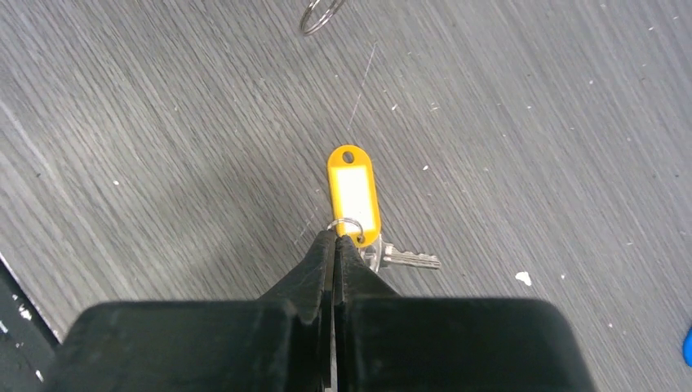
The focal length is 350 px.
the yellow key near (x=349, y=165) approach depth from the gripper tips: 1.5 inches
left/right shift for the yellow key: 0.3 inches to the right
